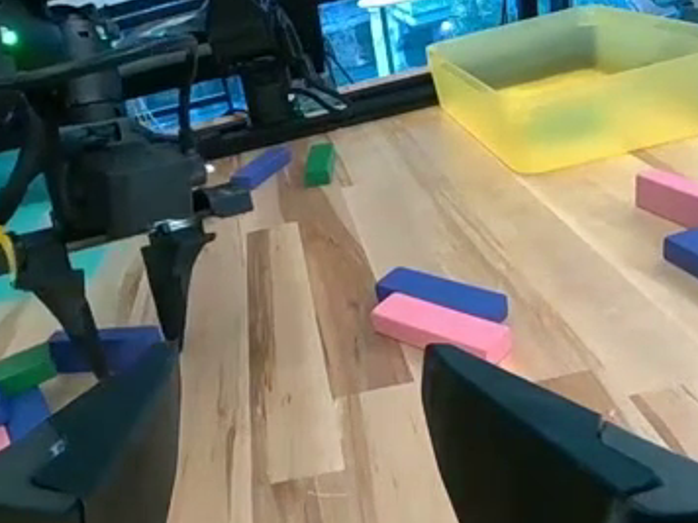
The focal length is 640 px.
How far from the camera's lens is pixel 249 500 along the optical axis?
0.28 metres

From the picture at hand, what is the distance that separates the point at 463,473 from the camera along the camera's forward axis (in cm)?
9.5

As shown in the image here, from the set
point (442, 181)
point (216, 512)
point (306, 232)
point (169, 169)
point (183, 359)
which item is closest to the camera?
point (216, 512)

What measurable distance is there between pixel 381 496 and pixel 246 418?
8.9 cm

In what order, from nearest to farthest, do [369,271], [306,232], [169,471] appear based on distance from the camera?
[169,471] → [369,271] → [306,232]

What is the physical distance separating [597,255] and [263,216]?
27.0cm

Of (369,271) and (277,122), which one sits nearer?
(369,271)

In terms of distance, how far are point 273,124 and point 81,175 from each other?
42.9cm

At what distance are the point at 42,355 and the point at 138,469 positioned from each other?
33.5cm

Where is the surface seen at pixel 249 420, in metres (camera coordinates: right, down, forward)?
(-0.052, 0.083, 0.330)

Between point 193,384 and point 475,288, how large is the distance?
6.78 inches

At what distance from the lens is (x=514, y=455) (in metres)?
0.08

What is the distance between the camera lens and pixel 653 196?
0.44 metres

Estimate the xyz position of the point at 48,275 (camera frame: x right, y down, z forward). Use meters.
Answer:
(-0.161, 0.007, 0.322)

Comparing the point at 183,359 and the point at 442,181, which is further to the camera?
the point at 442,181

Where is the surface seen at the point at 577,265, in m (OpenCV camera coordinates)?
(0.137, 0.002, 0.410)

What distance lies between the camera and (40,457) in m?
0.06

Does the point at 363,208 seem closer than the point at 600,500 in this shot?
No

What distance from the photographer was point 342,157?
65.1 cm

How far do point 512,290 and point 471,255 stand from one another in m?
0.05

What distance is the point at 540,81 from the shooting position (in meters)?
0.74

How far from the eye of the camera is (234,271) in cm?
47.8

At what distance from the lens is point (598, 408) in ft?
1.00
